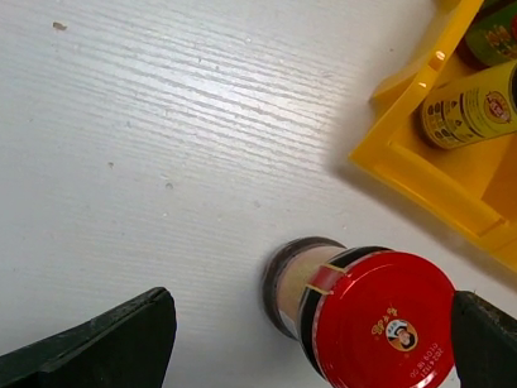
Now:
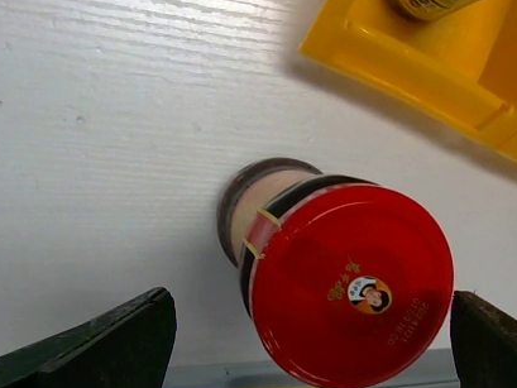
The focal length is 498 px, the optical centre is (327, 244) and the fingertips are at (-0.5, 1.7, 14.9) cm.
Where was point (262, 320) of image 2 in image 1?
[321, 343]
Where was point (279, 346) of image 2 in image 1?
[333, 367]
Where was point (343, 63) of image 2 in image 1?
[380, 171]
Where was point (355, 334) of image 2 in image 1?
[388, 364]
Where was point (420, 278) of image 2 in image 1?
[439, 328]
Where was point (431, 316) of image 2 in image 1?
[444, 360]
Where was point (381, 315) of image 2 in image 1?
[407, 352]
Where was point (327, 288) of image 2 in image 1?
[372, 324]
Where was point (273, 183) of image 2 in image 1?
[322, 252]
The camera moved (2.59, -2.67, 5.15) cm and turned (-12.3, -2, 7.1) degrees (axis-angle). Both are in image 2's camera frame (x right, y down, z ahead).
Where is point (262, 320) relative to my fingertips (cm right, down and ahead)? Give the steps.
In image 1: (321, 343)
Lens distortion: small
Without the rotation = (321, 343) rotated by (12.3, 2, -7.1) degrees = (344, 234)
Parallax in y = 234 - 320 = -86 px
Pixels from centre = 234 - 244 = -10 px
Depth = (focal length · move down - pixels from centre · move ahead) / parallax = (498 · (-2.67) - (-10) · 5.15) / (-86) = (-1329.66 - (-51.5)) / (-86) = -1278.16 / (-86) = 14.9 cm
Right of the camera = (x - centre x) · depth / focal length = (262 - 327) · 14.9 / 498 = -1.9 cm
Down from the camera = (y - centre y) · depth / focal length = (320 - 244) · 14.9 / 498 = 2.3 cm
From the fingertips = (right, down, depth) - fingertips = (-1.9, 2.3, 14.9) - (-0.5, 1.7, 14.9) = (-1.4, 0.6, 0.0) cm
Is that point where the fingertips would close? yes
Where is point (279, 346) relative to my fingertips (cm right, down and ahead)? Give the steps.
In image 1: (333, 367)
Lens distortion: small
Without the rotation = (333, 367) rotated by (12.3, 2, -7.1) degrees = (358, 255)
Parallax in y = 255 - 346 = -91 px
Pixels from centre = 255 - 244 = 11 px
Depth = (focal length · move down - pixels from centre · move ahead) / parallax = (498 · (-2.67) - 11 · 5.15) / (-91) = (-1329.66 - 56.65) / (-91) = -1386.31 / (-91) = 15.2 cm
Right of the camera = (x - centre x) · depth / focal length = (279 - 327) · 15.2 / 498 = -1.5 cm
Down from the camera = (y - centre y) · depth / focal length = (346 - 244) · 15.2 / 498 = 3.1 cm
From the fingertips = (right, down, depth) - fingertips = (-1.5, 3.1, 15.2) - (-0.5, 1.7, 14.9) = (-1.0, 1.4, 0.3) cm
Is that point where the fingertips would close? maybe
